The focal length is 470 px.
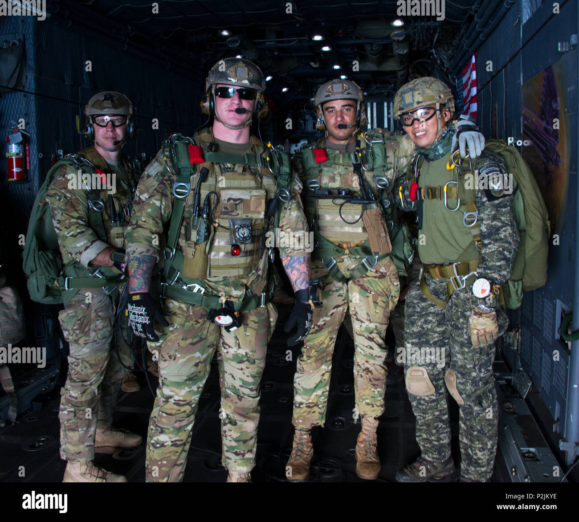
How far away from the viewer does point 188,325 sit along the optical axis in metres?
2.53

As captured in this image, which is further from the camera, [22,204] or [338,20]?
[338,20]

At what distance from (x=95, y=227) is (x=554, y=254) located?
2.92m

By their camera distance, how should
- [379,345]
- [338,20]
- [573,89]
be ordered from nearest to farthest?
[573,89]
[379,345]
[338,20]

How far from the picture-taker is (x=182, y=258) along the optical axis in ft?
8.41

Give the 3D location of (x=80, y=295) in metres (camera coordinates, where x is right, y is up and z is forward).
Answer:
(-1.34, -0.22, 3.05)

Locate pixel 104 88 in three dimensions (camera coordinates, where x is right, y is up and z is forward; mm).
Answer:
(-2077, 1937, 5328)

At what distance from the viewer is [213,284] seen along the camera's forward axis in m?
2.59

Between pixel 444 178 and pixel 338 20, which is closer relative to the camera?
pixel 444 178

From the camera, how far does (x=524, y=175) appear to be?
2.56 metres

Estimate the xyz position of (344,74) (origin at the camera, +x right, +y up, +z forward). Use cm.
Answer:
(107, 365, 927)

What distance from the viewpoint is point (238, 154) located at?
2.66 meters

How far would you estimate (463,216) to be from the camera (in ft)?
8.61

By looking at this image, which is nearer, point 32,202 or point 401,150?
point 401,150

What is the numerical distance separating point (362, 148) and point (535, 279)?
137cm

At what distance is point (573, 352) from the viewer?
8.55 ft

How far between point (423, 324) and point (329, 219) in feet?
3.03

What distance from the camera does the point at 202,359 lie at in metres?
2.54

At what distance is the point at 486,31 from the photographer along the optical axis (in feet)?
15.3

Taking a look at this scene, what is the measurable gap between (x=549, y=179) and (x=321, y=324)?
1.69m

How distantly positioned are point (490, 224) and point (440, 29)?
16.1 ft

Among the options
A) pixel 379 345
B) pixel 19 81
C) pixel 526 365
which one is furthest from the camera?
pixel 19 81
